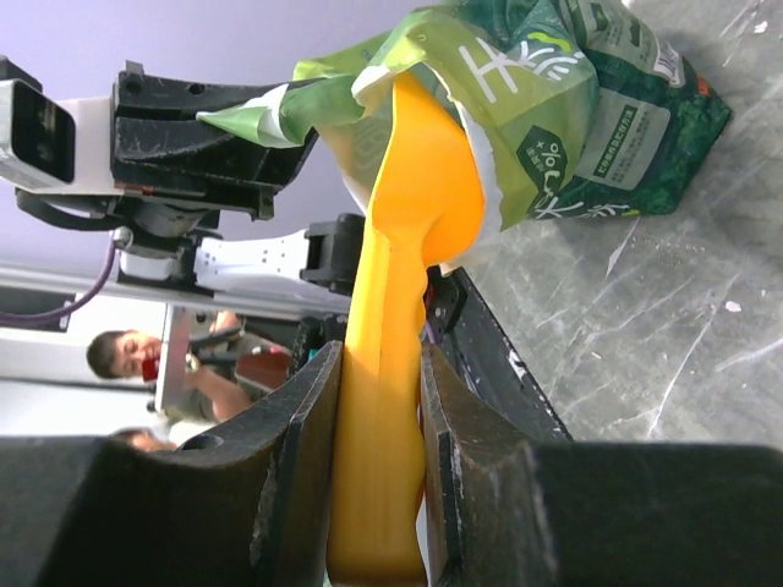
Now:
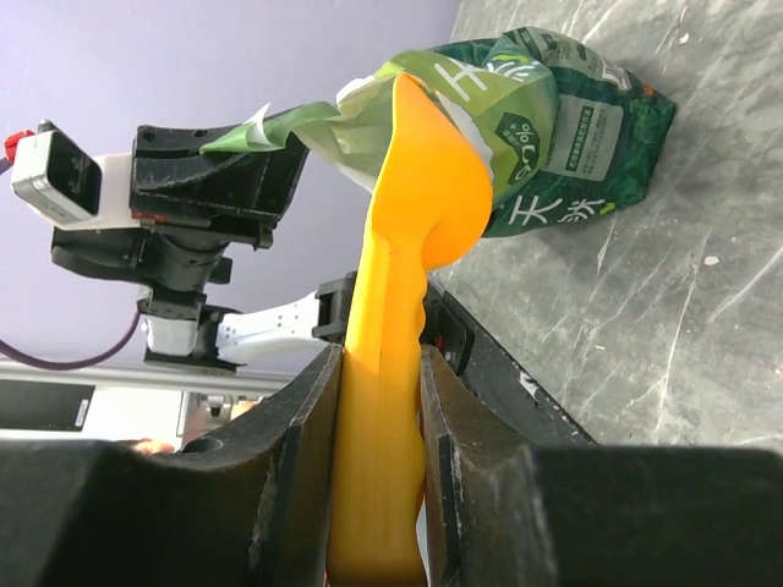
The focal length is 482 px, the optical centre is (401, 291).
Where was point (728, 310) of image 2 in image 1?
[739, 365]
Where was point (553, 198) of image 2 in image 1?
[574, 201]
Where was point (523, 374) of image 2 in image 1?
[512, 353]
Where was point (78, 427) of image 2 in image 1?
[63, 328]
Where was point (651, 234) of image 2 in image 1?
[672, 254]
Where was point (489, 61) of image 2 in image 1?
[524, 38]
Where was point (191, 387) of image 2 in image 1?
[174, 301]
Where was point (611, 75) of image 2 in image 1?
[664, 66]
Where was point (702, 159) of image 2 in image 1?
[748, 188]
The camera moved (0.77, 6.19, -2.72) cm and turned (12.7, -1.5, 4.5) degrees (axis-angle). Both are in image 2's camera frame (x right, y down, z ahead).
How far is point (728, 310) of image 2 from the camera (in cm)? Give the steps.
In image 1: (739, 365)
Lens distortion: small
Without the rotation = (739, 365) rotated by (-12.7, 1.5, -4.5) degrees = (787, 452)
Shift in y = 452 - 310 = 142 px
Pixels from centre = 452 - 291 = 161 px
Depth = (focal length × move down - pixels from centre × move ahead) / shift = (482 × 6.19 - 161 × (-2.72)) / 142 = (2983.58 - (-437.92)) / 142 = 3421.5 / 142 = 24.1 cm
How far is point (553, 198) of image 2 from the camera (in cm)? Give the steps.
In image 1: (574, 201)
Lens distortion: small
Without the rotation = (574, 201) rotated by (-12.7, 1.5, -4.5) degrees = (582, 295)
Shift in y = 295 - 198 = 97 px
Pixels from centre = 295 - 291 = 4 px
Depth = (focal length × move down - pixels from centre × move ahead) / shift = (482 × 6.19 - 4 × (-2.72)) / 97 = (2983.58 - (-10.88)) / 97 = 2994.46 / 97 = 30.9 cm
